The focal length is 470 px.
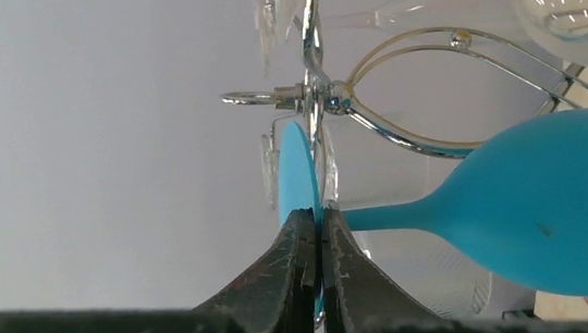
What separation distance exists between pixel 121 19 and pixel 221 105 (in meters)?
0.139

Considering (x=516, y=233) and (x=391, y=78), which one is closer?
(x=516, y=233)

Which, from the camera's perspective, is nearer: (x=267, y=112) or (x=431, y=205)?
(x=431, y=205)

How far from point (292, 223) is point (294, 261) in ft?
0.096

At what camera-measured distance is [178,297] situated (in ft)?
1.998

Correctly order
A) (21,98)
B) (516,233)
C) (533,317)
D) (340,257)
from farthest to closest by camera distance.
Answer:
(533,317)
(21,98)
(516,233)
(340,257)

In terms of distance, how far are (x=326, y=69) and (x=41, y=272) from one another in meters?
0.416

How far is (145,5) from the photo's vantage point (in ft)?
1.679

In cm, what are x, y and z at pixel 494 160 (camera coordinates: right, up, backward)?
(7.9, 0.2, -17.9)

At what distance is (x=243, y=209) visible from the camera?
586mm

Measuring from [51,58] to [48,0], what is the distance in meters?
0.059

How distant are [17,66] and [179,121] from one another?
0.175 m

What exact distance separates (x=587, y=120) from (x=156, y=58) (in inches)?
17.84

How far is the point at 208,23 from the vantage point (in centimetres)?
52.3

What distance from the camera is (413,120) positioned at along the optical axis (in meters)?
0.574

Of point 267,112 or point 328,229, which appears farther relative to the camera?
point 267,112

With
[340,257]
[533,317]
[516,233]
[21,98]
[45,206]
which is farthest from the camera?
[533,317]

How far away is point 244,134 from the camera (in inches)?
22.06

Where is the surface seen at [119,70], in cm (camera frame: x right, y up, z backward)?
(-19.0, 10.6, -52.8)

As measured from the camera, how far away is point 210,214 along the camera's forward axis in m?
0.584

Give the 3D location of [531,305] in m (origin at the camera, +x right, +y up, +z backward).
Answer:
(0.339, -0.198, -0.648)

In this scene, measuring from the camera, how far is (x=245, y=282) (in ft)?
0.291

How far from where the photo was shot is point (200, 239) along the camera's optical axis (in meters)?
0.592
